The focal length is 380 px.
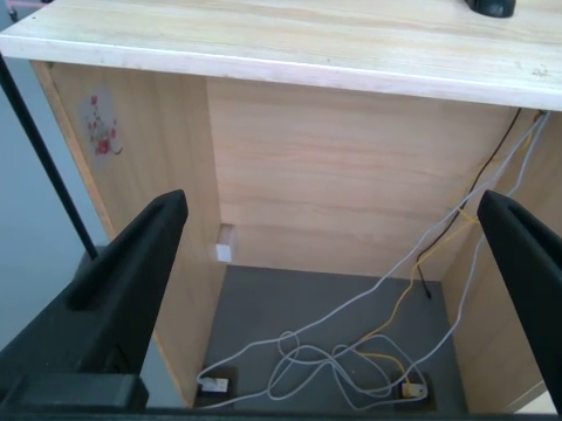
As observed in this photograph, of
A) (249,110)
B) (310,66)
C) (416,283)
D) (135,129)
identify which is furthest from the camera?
(416,283)

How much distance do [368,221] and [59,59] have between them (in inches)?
37.97

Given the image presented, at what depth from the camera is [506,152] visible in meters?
0.93

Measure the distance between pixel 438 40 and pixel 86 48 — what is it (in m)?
0.31

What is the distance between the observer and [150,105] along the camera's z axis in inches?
23.98

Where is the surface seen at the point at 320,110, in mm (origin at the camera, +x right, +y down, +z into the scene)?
(96, -237, 919)

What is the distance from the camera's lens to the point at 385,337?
1205mm

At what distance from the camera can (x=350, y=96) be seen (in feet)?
2.91

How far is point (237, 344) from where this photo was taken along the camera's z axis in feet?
3.93

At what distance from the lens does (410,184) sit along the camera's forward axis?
1050 mm

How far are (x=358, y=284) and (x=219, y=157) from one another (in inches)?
25.73

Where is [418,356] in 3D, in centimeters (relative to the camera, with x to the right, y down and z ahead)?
(43.0, 45.4, 117.0)

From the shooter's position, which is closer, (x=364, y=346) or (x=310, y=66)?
(x=310, y=66)

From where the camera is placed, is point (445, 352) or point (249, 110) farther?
point (445, 352)

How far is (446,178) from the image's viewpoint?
102.5cm

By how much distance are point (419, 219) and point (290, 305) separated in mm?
500

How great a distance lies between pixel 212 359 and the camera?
3.836ft

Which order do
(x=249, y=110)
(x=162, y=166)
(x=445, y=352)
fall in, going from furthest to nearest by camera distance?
(x=445, y=352), (x=249, y=110), (x=162, y=166)

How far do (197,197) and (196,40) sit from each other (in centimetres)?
60.2

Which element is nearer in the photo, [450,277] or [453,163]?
[453,163]

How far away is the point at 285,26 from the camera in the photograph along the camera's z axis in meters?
0.36

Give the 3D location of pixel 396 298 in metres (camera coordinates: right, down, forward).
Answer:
(0.395, 0.302, 1.290)

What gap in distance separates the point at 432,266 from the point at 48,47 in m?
1.22
